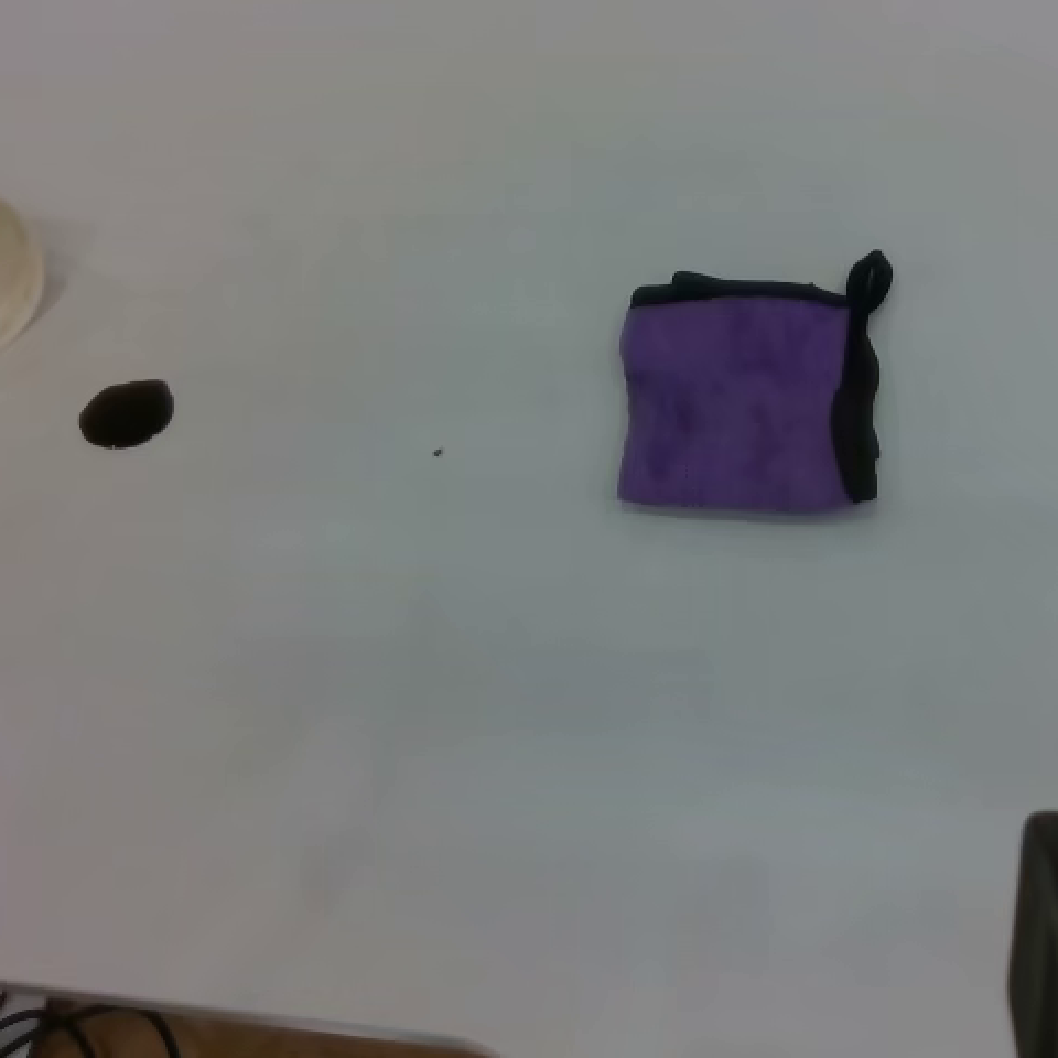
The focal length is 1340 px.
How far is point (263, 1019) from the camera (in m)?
0.473
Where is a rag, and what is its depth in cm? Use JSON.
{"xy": [750, 400], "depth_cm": 58.2}
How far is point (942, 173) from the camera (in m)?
0.656
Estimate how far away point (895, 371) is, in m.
0.595
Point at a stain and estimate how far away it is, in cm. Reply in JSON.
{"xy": [124, 413], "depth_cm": 62.3}
